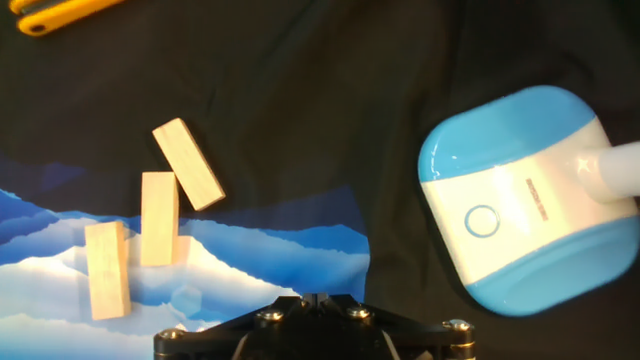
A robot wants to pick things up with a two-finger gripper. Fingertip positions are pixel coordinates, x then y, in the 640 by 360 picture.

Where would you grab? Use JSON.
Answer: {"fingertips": [[106, 212], [108, 326]]}

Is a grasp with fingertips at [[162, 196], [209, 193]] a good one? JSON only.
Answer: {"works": false, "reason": "too_narrow"}

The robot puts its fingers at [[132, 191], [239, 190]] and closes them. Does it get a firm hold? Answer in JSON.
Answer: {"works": true}

